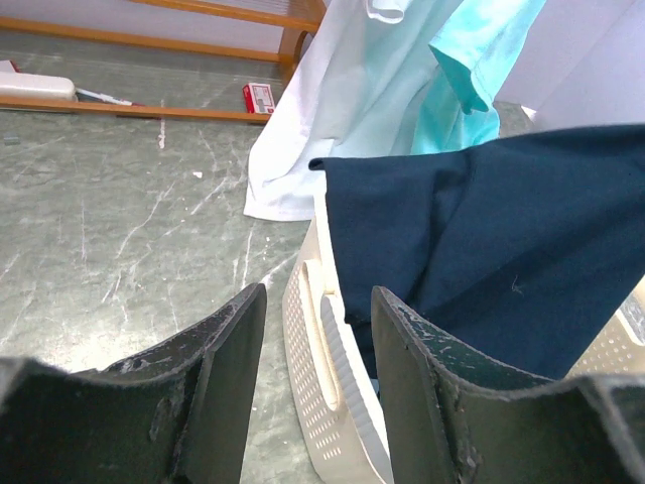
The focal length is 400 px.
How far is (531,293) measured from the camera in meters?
0.322

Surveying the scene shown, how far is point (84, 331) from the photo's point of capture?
387 millimetres

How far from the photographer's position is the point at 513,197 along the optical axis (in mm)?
317

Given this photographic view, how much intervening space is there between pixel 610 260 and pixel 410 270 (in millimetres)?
150

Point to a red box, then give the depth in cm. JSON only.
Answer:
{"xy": [259, 98], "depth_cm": 63.3}

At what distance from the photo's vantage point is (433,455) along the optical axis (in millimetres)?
69

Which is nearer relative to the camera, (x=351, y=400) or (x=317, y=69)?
(x=351, y=400)

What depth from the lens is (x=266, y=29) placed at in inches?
26.71

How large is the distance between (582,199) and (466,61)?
0.150 metres

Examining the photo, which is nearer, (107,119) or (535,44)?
(107,119)

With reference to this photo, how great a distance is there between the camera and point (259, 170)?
0.527 m

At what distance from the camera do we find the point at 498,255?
311mm

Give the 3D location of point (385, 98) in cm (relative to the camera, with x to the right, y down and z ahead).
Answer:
(10.7, -24.5, 65.9)

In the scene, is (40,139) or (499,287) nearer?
(499,287)

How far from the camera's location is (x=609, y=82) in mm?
823

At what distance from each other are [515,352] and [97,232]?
1.472ft

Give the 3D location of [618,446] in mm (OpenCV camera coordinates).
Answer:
(24, 16, 31)

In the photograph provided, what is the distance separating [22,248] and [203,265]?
0.185 meters
